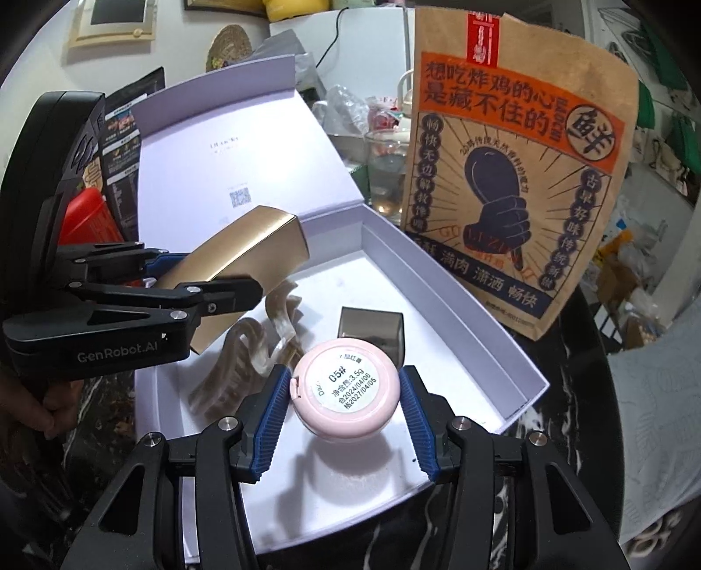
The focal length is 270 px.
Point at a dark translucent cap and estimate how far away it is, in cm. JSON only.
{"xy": [373, 333], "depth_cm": 16.8}
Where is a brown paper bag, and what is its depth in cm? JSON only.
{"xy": [517, 189], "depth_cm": 13.8}
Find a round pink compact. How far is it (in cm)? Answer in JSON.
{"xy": [346, 393], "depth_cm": 10.8}
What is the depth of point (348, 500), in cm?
12.7
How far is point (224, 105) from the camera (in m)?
0.258
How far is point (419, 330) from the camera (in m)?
0.207
